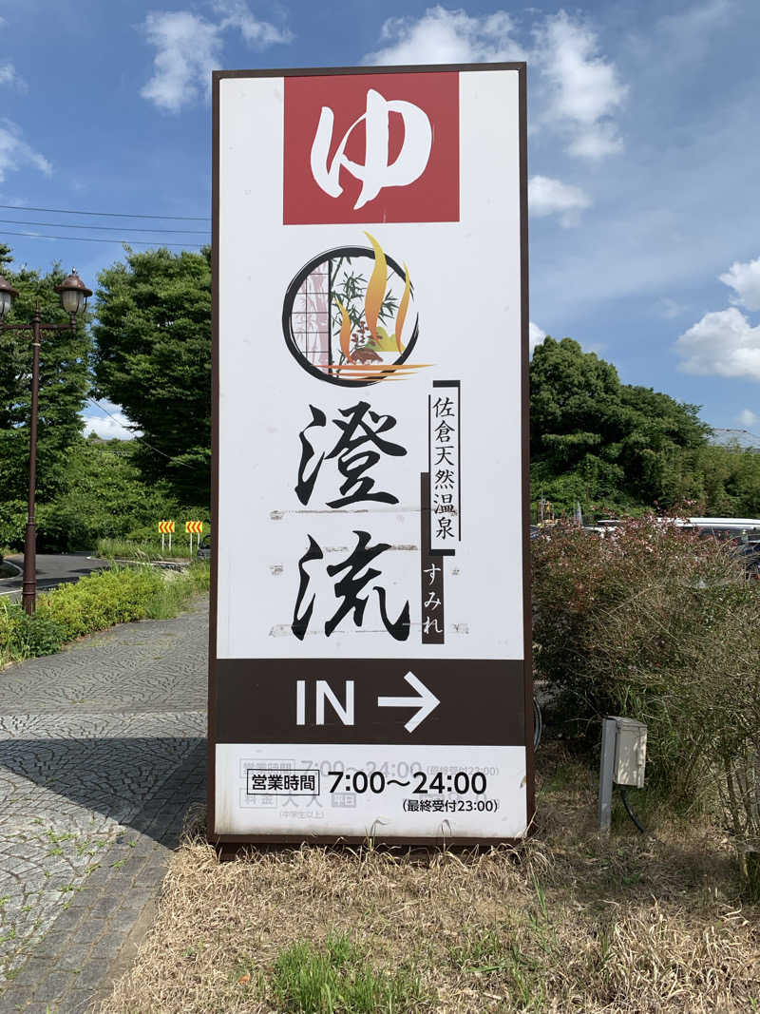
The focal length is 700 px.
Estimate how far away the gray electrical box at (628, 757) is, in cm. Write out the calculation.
Opposite edges: (632, 719), (629, 787)
Actual size: about 34.1 cm
Size in the image = sqrt((632 - 629)^2 + (787 - 719)^2) = 68 px
Distance = focal length * actual size / size in the image = 700 * 34.1 / 68 = 351.0 cm
